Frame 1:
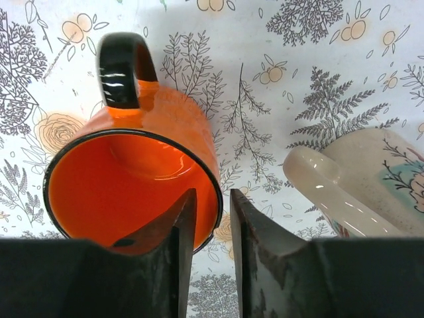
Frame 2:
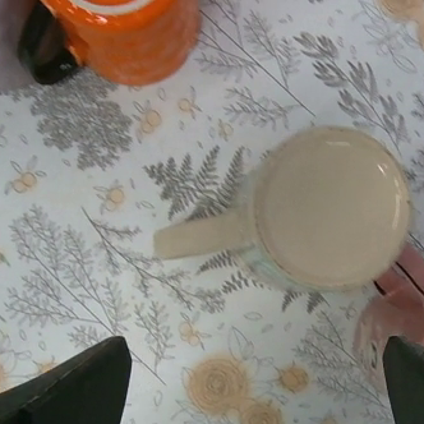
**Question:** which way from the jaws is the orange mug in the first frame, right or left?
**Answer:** left

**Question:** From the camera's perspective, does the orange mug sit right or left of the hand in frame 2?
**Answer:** left

